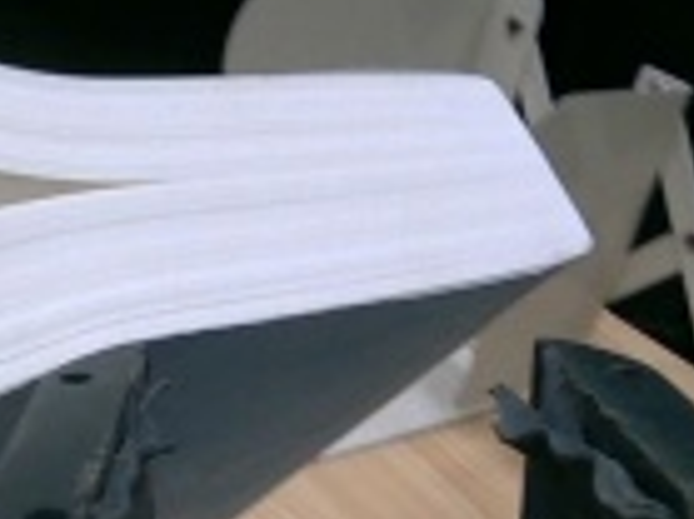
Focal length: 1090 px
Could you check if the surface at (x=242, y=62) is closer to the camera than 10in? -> no
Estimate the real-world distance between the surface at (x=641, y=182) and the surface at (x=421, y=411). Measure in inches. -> 5.1in
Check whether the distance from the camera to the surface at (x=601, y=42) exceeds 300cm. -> no
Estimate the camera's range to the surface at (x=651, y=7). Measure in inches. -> 60.8in
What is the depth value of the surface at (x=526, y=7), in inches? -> 19.0in
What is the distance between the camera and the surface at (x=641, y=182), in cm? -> 44.0cm
